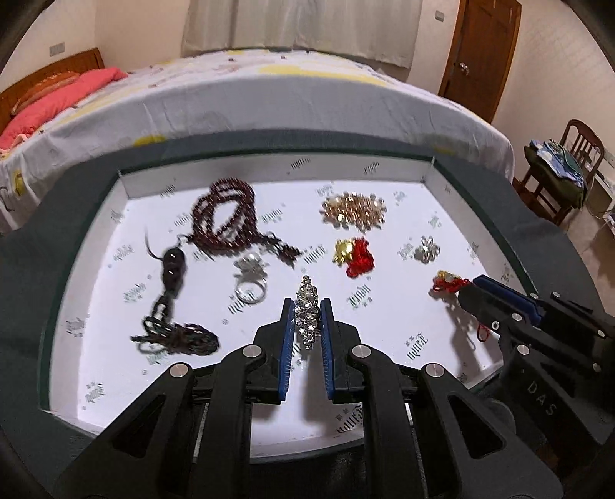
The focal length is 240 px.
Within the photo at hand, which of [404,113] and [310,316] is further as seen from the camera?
[404,113]

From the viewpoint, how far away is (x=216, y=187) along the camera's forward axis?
0.18 metres

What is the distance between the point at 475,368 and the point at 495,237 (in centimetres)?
11.1

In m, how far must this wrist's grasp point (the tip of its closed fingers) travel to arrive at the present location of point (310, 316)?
0.01

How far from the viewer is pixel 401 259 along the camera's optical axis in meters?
0.17

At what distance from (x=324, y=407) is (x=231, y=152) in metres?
0.20

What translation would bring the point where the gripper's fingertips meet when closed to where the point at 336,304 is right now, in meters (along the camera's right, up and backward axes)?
(0.017, 0.001, -0.007)

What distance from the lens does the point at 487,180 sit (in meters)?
0.33

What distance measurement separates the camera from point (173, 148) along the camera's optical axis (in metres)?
0.28

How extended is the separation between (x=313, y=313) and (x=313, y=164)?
0.453 ft

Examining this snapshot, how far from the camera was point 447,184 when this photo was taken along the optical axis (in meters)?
0.21

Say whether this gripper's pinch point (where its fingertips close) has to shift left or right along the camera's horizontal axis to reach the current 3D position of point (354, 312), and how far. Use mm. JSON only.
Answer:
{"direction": "right", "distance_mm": 28}

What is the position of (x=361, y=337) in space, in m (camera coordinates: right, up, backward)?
(0.030, -0.050, -0.125)

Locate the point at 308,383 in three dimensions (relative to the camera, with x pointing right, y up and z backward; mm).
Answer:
(0, -68, -106)

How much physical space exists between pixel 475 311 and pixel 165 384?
6.13 inches

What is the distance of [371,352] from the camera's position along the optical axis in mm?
76

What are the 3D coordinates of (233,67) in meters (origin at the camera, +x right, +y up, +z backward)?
(-0.183, 0.445, -0.439)

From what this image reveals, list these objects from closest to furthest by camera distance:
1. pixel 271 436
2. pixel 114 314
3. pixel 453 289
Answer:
1. pixel 271 436
2. pixel 114 314
3. pixel 453 289

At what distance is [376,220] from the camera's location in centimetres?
18.3

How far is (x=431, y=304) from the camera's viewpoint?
141 millimetres

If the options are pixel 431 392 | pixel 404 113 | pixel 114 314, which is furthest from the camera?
pixel 404 113

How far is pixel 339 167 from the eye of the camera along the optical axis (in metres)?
0.21

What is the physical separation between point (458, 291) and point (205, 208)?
7.66 inches

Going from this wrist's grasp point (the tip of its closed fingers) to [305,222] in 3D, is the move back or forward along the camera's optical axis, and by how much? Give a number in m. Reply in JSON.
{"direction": "forward", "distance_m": 0.048}

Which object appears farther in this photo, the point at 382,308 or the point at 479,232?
the point at 479,232

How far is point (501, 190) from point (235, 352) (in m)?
0.47
